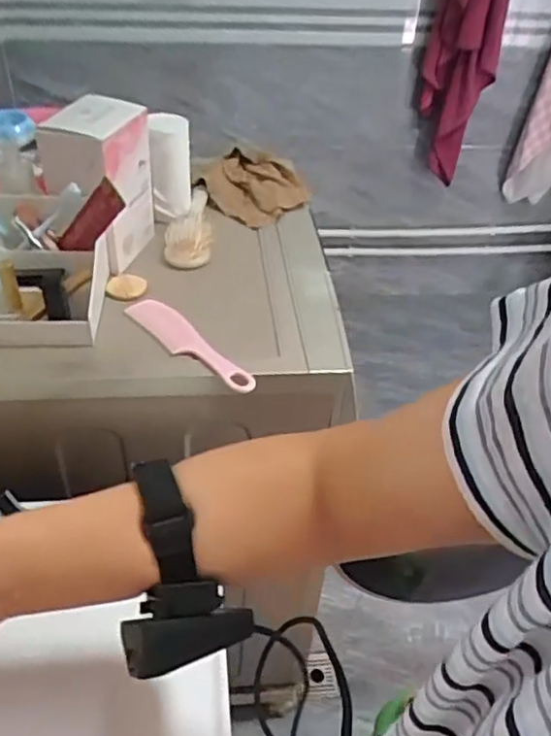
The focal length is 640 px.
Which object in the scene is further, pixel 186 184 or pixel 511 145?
pixel 511 145

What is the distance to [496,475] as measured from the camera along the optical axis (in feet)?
0.90

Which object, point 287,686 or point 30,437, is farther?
point 287,686

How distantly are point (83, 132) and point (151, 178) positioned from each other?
0.15 metres

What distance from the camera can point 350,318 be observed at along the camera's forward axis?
2.15 meters

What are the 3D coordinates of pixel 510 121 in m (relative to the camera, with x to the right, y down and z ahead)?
(0.635, -0.664, 1.797)

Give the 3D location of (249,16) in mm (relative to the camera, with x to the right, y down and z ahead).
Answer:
(-56, -748, 1409)

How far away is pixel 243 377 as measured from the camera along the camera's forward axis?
0.71 meters

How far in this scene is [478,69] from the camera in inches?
65.81

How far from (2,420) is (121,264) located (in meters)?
0.26

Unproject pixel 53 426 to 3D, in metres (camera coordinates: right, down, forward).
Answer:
(-0.266, 0.070, 0.762)

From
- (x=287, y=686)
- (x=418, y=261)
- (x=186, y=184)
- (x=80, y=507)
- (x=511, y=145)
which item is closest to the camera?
(x=80, y=507)

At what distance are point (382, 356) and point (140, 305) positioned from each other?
1447mm

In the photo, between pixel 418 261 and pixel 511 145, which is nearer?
pixel 511 145

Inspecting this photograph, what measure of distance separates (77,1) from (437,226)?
1210 mm

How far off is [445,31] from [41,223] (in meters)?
1.18

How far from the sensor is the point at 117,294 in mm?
813

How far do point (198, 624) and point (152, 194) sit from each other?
0.68 metres

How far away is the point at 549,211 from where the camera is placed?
2092 millimetres

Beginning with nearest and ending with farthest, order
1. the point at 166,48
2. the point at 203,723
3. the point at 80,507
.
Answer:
1. the point at 80,507
2. the point at 203,723
3. the point at 166,48

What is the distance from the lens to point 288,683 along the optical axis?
1.31 m

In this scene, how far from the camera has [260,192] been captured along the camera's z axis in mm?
992

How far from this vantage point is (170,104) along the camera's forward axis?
1.79m
